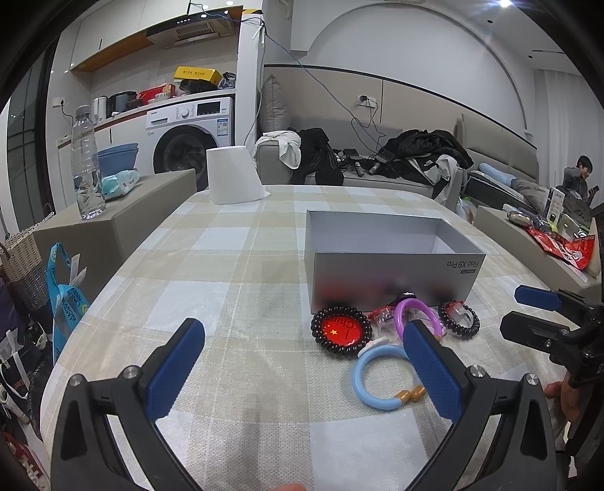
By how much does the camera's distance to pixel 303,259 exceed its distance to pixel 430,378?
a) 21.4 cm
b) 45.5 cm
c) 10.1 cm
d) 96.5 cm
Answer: a)
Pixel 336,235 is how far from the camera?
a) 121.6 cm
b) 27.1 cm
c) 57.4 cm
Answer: b)
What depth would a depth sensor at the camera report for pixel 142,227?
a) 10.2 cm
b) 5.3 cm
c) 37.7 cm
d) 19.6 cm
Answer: c)
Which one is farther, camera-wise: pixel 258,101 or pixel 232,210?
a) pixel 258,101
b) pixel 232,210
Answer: a)
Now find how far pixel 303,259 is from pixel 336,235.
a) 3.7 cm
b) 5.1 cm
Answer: b)
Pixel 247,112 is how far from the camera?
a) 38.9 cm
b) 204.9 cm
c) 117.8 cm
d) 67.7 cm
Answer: c)
